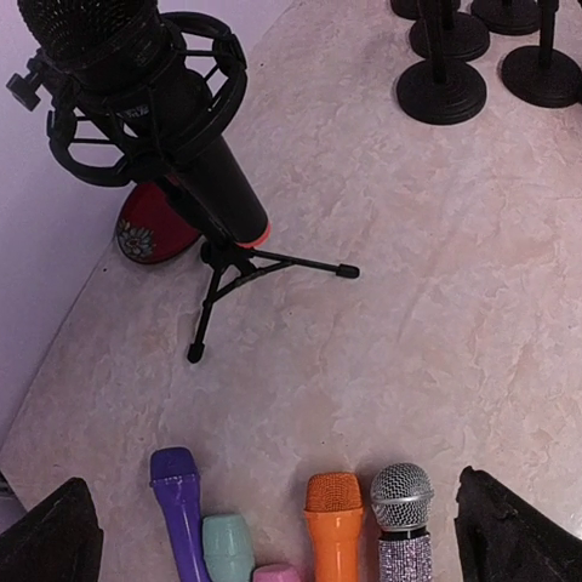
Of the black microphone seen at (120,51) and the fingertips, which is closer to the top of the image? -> the black microphone seen at (120,51)
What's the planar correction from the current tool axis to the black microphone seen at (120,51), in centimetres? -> 5.6 centimetres left and 10.7 centimetres up
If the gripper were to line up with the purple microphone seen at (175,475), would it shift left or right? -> left
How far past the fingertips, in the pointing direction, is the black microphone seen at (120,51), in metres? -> ~0.095 metres
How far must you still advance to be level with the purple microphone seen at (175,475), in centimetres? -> ~18.3 centimetres
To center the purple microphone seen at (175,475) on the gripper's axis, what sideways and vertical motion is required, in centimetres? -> 8.7 centimetres left and 21.6 centimetres down
